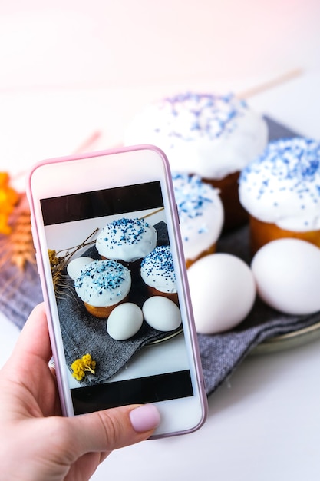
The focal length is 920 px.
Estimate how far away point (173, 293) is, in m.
0.465
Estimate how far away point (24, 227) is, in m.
0.623
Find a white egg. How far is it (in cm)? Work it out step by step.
Position in the image: (220, 292)
Edge pixels: (216, 333), (225, 253)
Apparent size = √((225 - 216)² + (333 - 253)²) = 81 px
Physical size ≈ 4.7 cm
Depth = focal length · physical size / apparent size = 920 · 4.7 / 81 = 53.4 cm
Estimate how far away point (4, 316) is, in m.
0.608
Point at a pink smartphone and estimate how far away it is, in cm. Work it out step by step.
Position in the image: (117, 286)
Edge pixels: (87, 154), (154, 436)
Apparent size = √((154 - 87)² + (436 - 154)²) = 290 px
Physical size ≈ 14.4 cm
Depth = focal length · physical size / apparent size = 920 · 14.4 / 290 = 45.7 cm
